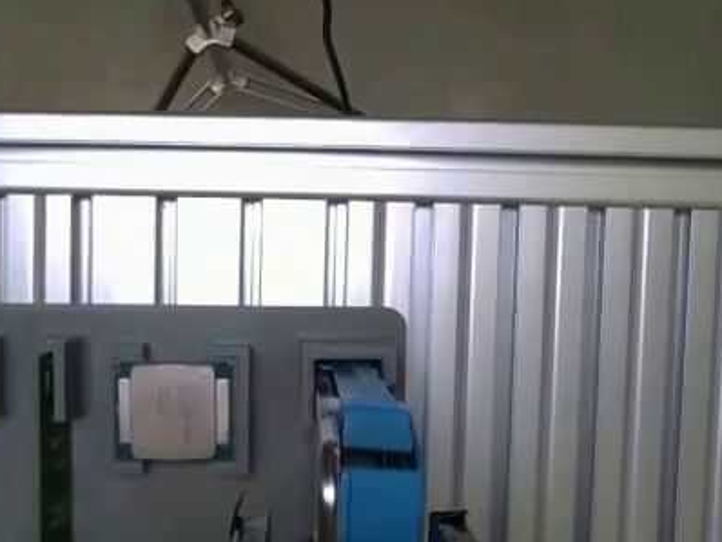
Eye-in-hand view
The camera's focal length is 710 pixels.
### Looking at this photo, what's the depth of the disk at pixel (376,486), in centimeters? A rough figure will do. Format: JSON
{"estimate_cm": 17}

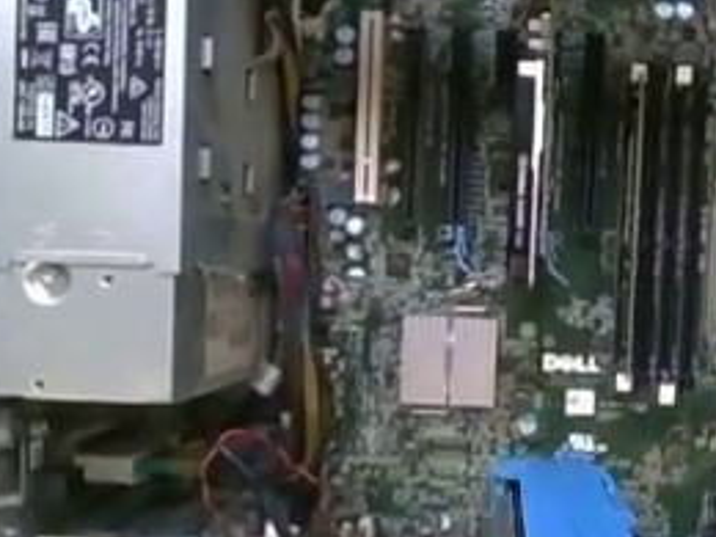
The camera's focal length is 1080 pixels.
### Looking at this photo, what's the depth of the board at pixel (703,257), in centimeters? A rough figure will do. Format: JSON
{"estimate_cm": 48}

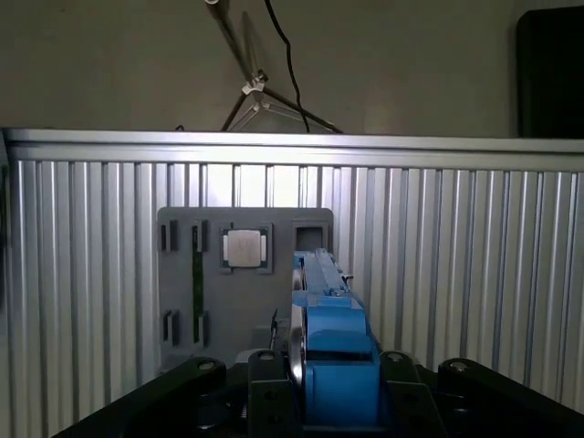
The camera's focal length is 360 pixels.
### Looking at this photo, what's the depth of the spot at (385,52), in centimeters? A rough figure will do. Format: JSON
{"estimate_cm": 121}

